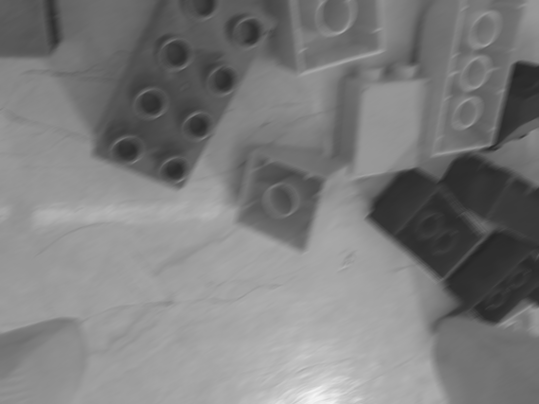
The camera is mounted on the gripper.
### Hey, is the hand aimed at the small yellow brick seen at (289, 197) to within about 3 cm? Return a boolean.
True

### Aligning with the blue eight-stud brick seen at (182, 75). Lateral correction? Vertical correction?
The move is 2.3 cm to the left and 4.6 cm up.

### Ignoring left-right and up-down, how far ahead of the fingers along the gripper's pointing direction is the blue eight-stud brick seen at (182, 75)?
Around 5.8 cm forward.

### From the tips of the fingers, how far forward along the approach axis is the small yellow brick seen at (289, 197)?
7.4 cm forward.

